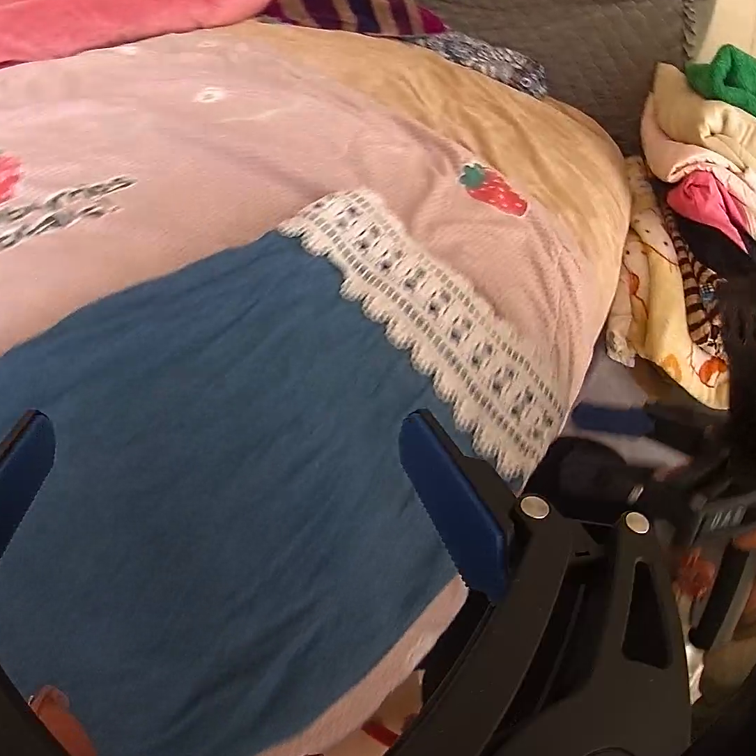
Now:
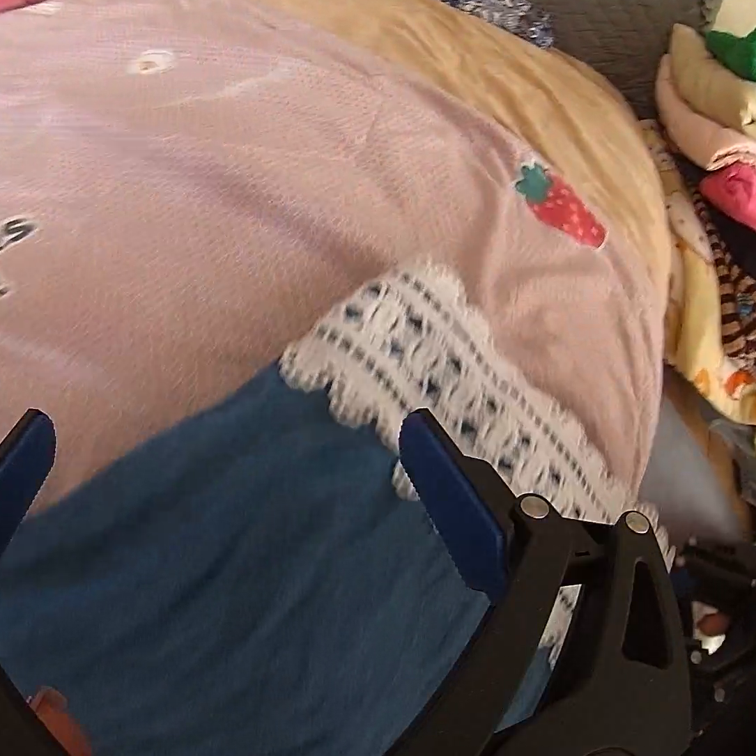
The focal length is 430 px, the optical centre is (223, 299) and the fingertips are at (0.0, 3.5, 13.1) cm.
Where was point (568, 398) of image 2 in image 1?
[478, 285]
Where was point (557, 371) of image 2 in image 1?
[467, 270]
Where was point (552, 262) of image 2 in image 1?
[475, 218]
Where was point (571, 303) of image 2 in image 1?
[488, 241]
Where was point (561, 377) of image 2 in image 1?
[471, 273]
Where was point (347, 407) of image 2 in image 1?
[311, 246]
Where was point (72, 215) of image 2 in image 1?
[161, 176]
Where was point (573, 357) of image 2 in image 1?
[485, 267]
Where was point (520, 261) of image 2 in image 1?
[449, 215]
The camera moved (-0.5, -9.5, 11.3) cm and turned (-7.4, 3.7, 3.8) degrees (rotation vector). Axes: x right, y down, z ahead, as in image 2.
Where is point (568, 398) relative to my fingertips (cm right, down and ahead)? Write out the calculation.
Match in image 1: (478, 285)
Lens distortion: too large to triangulate
Depth by eye ≈ 13.8 cm
Right of the camera ≈ 14.9 cm
Down from the camera ≈ 4.3 cm
From the fingertips = (right, down, depth) - fingertips = (14.9, 4.3, 13.8) - (0.0, 3.5, 13.1) = (14.9, 0.8, 0.7) cm
Between the fingers? no
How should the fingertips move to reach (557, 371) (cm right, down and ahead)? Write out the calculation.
Match in image 1: (467, 270)
Lens distortion: too large to triangulate
Depth by eye ≈ 14.5 cm
Right of the camera ≈ 14.7 cm
Down from the camera ≈ 3.2 cm
From the fingertips = (right, down, depth) - fingertips = (14.7, 3.2, 14.5) - (0.0, 3.5, 13.1) = (14.7, -0.3, 1.4) cm
Between the fingers? no
